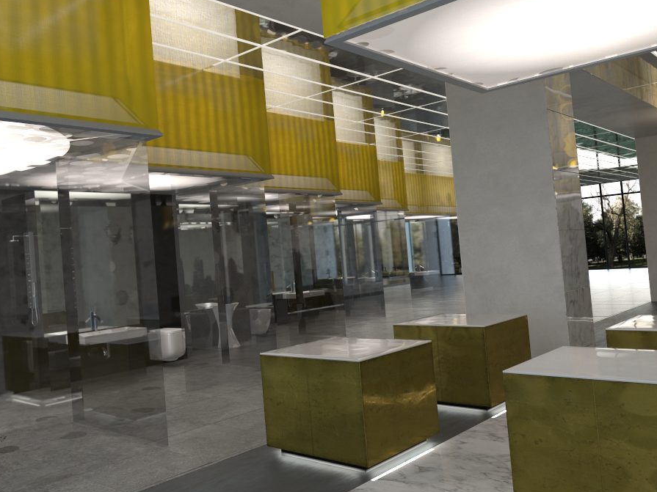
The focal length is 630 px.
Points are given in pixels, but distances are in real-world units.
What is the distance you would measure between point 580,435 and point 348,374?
2022 mm

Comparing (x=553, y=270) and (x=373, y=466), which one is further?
(x=553, y=270)

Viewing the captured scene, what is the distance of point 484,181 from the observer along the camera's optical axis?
12.1 metres

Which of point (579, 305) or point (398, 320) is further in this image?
point (398, 320)

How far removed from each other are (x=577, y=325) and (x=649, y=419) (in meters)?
6.92

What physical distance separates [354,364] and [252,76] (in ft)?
25.5

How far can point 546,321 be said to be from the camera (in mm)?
11633

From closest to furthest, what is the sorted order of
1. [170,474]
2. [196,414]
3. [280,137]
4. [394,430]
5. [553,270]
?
[170,474]
[394,430]
[196,414]
[553,270]
[280,137]

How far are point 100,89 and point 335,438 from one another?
183 inches

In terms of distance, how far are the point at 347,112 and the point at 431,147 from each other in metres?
8.23

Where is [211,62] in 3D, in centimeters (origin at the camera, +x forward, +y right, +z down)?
(1133, -209, -337)

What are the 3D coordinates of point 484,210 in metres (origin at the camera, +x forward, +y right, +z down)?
(12.12, 2.64, -0.64)

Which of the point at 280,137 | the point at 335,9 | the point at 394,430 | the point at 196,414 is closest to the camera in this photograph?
the point at 335,9

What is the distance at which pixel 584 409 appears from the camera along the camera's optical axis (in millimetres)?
5397

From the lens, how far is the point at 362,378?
6486mm

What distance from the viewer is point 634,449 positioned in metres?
5.23

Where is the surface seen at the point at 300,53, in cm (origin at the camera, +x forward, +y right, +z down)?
(1155, -51, -349)

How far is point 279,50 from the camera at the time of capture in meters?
11.3

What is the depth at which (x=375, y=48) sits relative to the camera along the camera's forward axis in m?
6.27

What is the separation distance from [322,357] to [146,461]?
2364 millimetres

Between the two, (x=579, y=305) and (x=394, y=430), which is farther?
(x=579, y=305)

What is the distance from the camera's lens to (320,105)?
1574 centimetres

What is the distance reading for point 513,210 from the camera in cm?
1186
